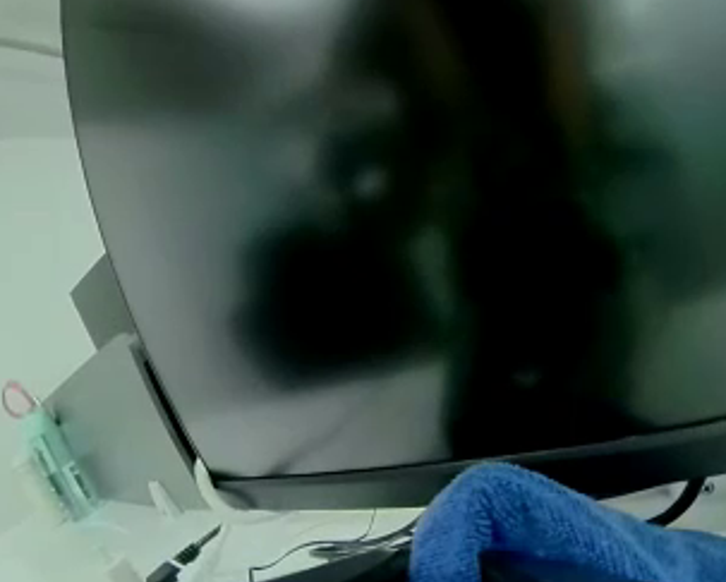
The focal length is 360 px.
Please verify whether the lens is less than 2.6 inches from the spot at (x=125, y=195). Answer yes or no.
no
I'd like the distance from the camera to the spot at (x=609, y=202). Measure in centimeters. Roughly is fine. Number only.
9
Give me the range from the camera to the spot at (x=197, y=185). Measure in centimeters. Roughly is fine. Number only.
13
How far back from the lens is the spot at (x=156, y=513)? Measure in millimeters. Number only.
478
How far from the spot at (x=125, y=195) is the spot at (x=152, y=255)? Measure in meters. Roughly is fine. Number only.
0.03
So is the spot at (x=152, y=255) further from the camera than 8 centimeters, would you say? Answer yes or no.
yes
